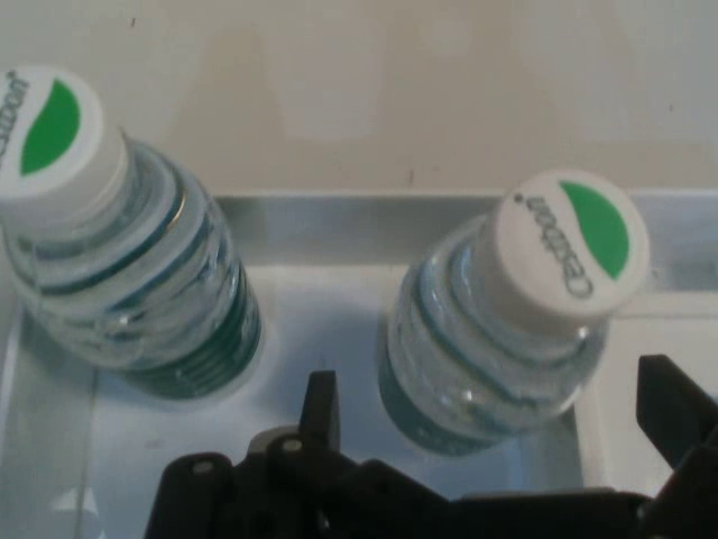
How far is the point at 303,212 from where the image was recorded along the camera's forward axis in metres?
0.27

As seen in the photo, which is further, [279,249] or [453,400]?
[279,249]

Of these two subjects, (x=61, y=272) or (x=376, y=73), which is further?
(x=376, y=73)

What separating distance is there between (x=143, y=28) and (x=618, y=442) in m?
0.31

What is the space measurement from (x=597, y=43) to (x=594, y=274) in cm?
29.6

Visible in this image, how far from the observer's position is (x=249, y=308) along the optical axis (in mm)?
251

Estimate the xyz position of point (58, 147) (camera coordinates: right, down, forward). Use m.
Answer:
(-0.060, -0.024, 0.137)

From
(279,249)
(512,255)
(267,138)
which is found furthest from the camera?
(267,138)

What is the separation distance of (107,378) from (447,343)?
0.616 ft

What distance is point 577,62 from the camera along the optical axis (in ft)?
1.24

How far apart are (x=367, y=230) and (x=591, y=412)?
4.49 inches

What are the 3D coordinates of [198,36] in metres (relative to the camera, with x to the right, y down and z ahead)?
(-0.088, -0.126, 0.372)

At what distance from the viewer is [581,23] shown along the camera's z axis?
15.26 inches

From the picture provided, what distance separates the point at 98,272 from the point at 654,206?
0.21 meters

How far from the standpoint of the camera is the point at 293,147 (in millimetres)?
351

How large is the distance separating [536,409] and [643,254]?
0.07 meters

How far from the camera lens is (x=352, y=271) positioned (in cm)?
32.7

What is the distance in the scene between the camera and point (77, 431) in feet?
0.93

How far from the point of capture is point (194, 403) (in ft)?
0.98

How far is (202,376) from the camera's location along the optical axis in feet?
0.80

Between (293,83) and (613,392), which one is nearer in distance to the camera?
(613,392)

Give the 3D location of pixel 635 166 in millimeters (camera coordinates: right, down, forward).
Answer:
(144, -53, 357)

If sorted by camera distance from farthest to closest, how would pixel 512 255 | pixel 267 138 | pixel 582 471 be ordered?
pixel 267 138
pixel 582 471
pixel 512 255
